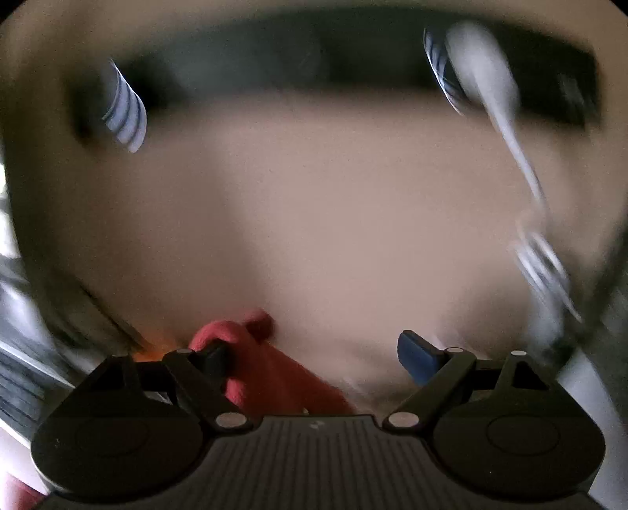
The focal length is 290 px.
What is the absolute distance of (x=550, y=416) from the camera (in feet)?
0.147

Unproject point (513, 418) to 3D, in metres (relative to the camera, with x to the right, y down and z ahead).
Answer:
(0.042, 0.034, 0.047)

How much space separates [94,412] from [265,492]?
4.5cm

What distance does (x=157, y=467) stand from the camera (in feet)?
0.124

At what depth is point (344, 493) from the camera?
3.7 centimetres

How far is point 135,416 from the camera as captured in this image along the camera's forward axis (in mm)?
48

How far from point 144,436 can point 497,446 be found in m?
0.070

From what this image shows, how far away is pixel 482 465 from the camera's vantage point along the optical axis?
3.8 centimetres

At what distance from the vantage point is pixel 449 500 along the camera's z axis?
1.29 inches

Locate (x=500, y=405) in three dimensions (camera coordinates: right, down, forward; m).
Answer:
(0.042, 0.033, 0.052)

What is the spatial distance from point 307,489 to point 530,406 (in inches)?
2.08

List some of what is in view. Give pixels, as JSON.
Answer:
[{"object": "black power strip", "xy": [314, 67]}]

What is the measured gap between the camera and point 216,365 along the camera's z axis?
0.107 meters

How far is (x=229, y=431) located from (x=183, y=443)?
0.010m

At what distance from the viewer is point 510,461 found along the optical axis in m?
0.037
